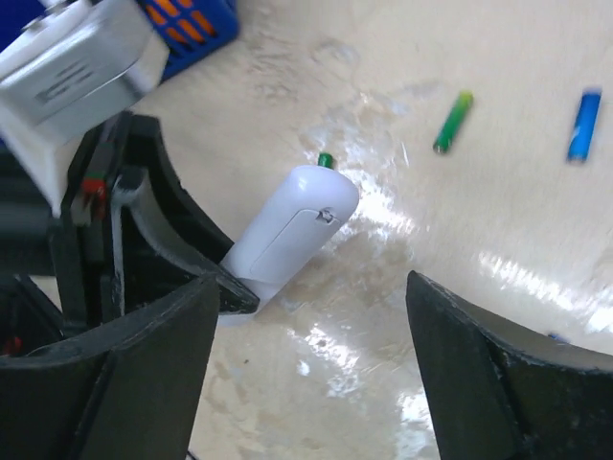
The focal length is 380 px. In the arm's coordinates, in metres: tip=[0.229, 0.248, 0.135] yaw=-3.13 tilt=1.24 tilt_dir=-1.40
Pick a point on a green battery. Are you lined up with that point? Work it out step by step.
Green battery: at (463, 104)
Where the gripper would land if lowered straight down: (388, 314)
Offset right in the picture ≈ 0.065 m
Offset up in the picture ≈ 0.133 m
Picture right, in the arm's axes = (cos(yaw), sin(yaw)) = (cos(-3.13), sin(-3.13)) = (-1.000, -0.012)
Picture up, in the arm's axes = (-sin(yaw), cos(yaw)) = (0.012, -1.000)
Move = offset right · picture right + offset up · picture up = 0.065 · (-1.000, -0.012) + 0.133 · (0.012, -1.000) = (-0.063, -0.134) m
New position = tip + move = (0.229, 0.248) + (-0.063, -0.134) = (0.166, 0.114) m
Length of the move = √((-0.063)² + (-0.134)²) = 0.148 m
Lined up (within 0.02 m)? 0.148 ≥ 0.02, so no
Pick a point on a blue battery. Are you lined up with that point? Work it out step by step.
Blue battery: at (590, 101)
Where the gripper would land if lowered straight down: (388, 314)
Offset right in the picture ≈ 0.133 m
Offset up in the picture ≈ 0.115 m
Picture right, in the arm's axes = (cos(yaw), sin(yaw)) = (cos(-3.13), sin(-3.13)) = (-1.000, -0.012)
Picture up, in the arm's axes = (-sin(yaw), cos(yaw)) = (0.012, -1.000)
Move = offset right · picture right + offset up · picture up = 0.133 · (-1.000, -0.012) + 0.115 · (0.012, -1.000) = (-0.132, -0.117) m
New position = tip + move = (0.229, 0.248) + (-0.132, -0.117) = (0.097, 0.131) m
Length of the move = √((-0.132)² + (-0.117)²) = 0.176 m
Lined up (within 0.02 m)? 0.176 ≥ 0.02, so no
